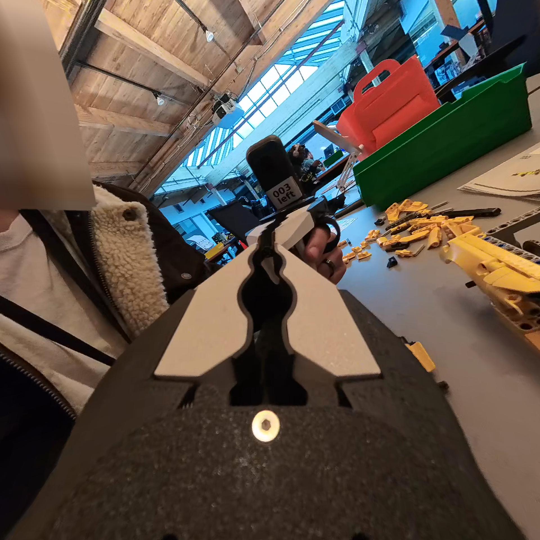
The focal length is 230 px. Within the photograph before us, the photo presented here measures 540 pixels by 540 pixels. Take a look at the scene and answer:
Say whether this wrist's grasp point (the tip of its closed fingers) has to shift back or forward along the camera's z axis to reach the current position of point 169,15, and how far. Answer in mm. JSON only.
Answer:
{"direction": "forward", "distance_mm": 2753}

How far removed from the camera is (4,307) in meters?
0.179

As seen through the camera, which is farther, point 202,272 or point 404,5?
point 404,5

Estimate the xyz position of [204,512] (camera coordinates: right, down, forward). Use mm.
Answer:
(-11, 41, 39)

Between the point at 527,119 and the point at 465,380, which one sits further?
the point at 527,119

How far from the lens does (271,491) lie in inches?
1.61

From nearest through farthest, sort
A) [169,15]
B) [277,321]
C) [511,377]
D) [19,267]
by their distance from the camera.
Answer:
[511,377]
[19,267]
[277,321]
[169,15]

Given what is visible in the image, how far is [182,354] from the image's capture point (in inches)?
2.72

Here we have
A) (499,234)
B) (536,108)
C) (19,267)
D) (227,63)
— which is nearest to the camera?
(499,234)

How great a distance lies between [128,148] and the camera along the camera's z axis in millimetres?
4450

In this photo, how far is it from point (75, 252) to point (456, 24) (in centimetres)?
603.1

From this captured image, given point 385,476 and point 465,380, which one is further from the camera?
point 465,380

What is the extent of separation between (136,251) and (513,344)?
333 mm

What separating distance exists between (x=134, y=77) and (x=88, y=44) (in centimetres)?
82.8

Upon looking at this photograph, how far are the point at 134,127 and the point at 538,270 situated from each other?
16.288 ft

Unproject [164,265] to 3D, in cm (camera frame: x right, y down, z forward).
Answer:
(-14.9, -0.7, 31.9)

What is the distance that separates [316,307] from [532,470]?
13.3 cm

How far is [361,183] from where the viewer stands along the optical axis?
0.488 metres

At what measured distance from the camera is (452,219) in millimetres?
303

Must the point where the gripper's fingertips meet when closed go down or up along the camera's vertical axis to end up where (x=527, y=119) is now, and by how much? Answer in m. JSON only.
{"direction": "up", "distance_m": 0.241}

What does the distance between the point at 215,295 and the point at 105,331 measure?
21.6cm

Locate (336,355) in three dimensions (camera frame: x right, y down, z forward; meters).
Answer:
(0.020, 0.026, 0.069)

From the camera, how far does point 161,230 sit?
354mm

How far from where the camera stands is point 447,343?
179 mm

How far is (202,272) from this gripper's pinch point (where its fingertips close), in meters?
0.238

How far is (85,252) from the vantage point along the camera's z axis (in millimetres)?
242

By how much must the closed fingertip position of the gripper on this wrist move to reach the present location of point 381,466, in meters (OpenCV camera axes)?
(0.022, 0.053, -0.109)
